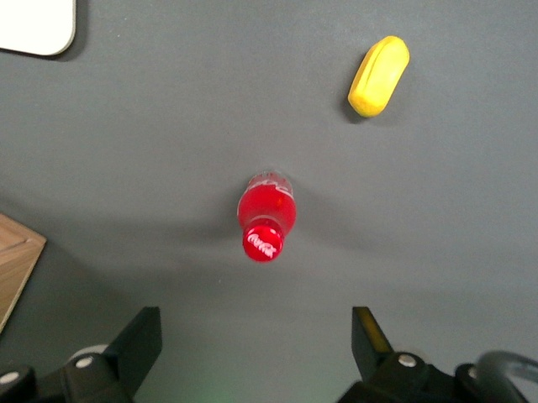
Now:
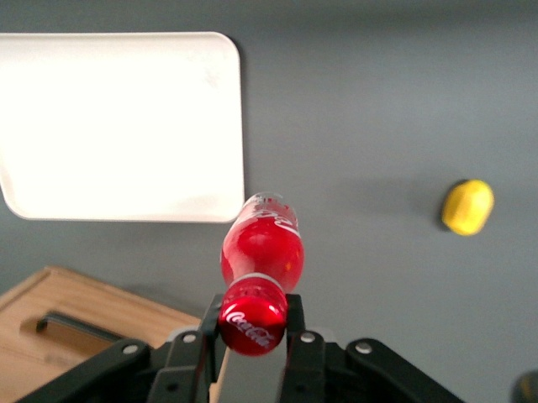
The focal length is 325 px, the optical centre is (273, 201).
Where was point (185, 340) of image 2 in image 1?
on the gripper
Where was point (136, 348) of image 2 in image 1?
on the gripper
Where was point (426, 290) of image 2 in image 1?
[324, 211]
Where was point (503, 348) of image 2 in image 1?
[421, 315]
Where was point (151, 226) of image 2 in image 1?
out of view
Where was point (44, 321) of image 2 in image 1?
out of view
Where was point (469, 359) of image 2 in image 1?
hidden
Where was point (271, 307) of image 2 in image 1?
moved
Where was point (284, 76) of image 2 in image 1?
out of view
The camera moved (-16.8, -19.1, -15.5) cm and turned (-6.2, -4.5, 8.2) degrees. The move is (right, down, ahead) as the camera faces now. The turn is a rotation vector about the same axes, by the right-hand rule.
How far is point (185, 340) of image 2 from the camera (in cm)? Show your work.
Match in image 1: it moves with the camera, so can't triangulate
Estimated depth: about 10.7 cm
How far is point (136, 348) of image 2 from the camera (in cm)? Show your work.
Match in image 1: it moves with the camera, so can't triangulate
Estimated depth: about 10.4 cm
